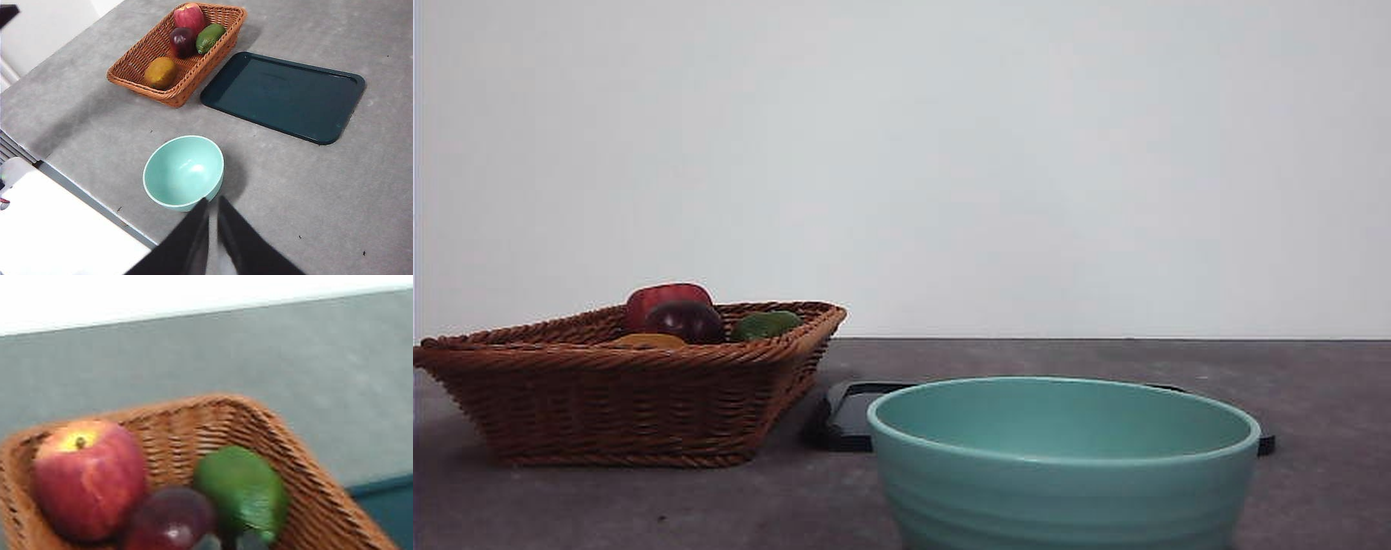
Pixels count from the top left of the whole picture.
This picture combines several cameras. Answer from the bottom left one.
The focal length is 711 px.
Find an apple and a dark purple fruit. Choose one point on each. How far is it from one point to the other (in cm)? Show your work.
Apple: at (88, 478), depth: about 42.8 cm
Dark purple fruit: at (163, 531), depth: about 39.7 cm
Gap in the image plane: about 5.5 cm
Depth gap = 42.8 - 39.7 = 3.1 cm
Straight-line distance = sqrt(gap in the image plane^2 + depth gap^2) = sqrt(5.5^2 + 3.1^2) = 6.3 cm
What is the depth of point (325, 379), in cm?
70.0
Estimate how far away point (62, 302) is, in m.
0.77
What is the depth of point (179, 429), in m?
0.52
